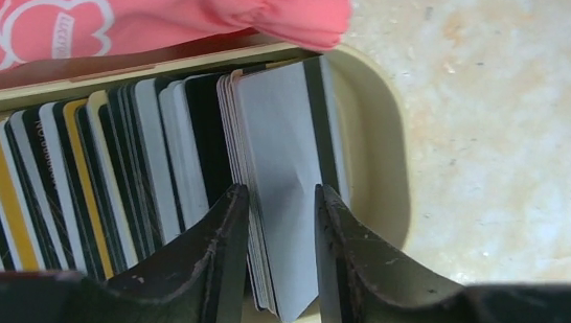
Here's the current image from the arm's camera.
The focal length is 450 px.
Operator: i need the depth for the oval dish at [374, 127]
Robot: about 18.3 cm
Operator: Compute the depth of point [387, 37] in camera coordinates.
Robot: about 19.7 cm
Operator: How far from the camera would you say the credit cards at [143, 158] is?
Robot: about 15.5 cm
